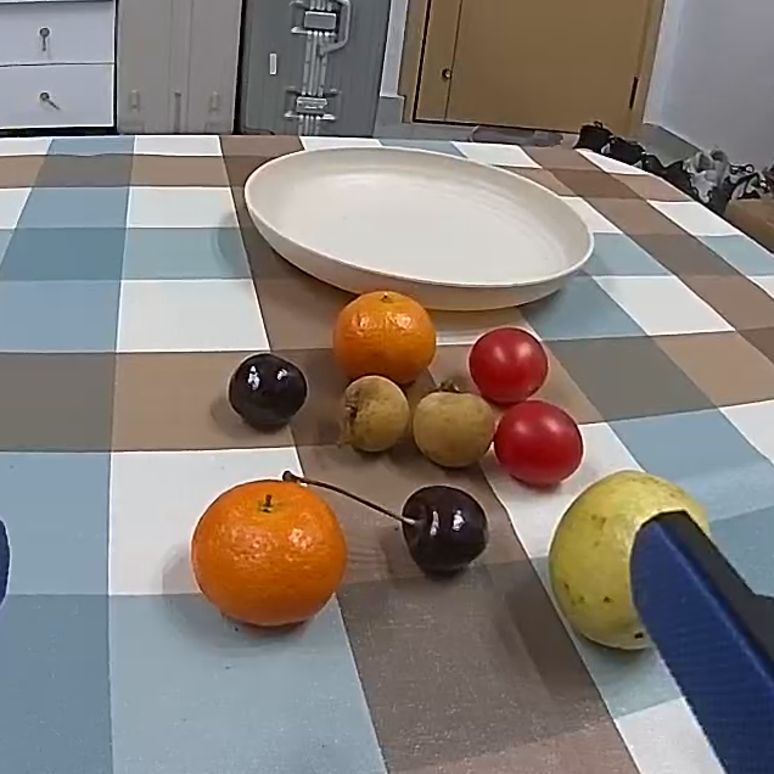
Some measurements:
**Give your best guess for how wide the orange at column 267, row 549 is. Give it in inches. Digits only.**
1.6

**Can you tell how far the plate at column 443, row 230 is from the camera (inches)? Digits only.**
17.5

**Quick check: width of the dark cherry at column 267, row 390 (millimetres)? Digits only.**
27

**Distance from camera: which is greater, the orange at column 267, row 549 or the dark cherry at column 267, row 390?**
dark cherry

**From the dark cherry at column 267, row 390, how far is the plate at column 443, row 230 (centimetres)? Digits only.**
21.7

